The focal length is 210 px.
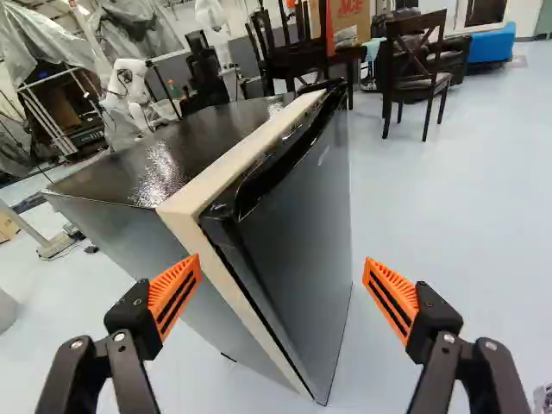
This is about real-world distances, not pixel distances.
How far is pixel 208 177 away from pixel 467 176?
1.728m

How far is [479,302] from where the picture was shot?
76.3cm

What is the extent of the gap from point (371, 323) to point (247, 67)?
139.05 inches

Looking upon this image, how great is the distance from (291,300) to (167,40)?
4.235 m

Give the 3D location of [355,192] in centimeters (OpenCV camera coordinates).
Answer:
(50.8, -15.8, 147.7)

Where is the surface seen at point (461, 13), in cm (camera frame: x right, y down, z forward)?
(464.2, -531.7, 514.5)

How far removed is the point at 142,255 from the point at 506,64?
5502mm

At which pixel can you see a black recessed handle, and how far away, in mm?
(280, 163), 243 mm

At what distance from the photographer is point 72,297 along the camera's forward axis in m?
1.271

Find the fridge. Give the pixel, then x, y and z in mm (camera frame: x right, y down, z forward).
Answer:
[297, 250], at (19, 53, 304)

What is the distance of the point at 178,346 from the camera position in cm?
89.1

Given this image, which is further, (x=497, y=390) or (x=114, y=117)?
(x=114, y=117)

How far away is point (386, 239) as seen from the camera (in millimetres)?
1095

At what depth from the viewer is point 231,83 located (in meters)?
1.785

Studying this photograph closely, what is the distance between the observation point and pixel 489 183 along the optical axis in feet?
4.119

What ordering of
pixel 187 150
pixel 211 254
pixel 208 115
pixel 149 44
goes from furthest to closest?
pixel 149 44, pixel 208 115, pixel 187 150, pixel 211 254

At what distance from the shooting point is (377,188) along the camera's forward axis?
57.61 inches

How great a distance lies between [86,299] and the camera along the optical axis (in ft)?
4.025

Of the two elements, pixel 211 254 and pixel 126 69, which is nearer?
pixel 211 254
